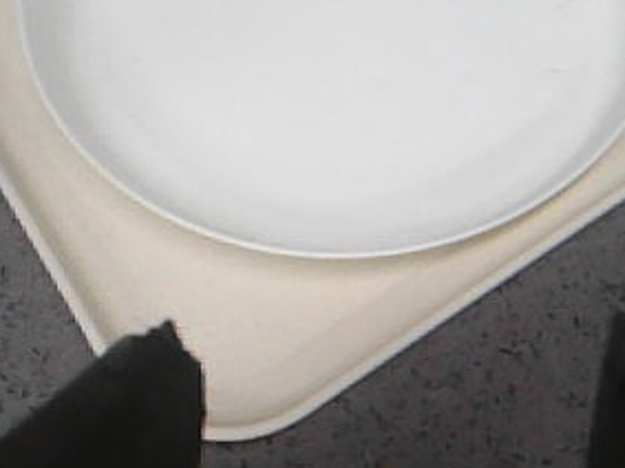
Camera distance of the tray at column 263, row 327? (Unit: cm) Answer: 28.0 cm
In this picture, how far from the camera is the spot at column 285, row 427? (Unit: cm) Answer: 26.7 cm
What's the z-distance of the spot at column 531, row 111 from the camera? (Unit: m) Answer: 0.298 m
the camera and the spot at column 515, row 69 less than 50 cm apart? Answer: yes
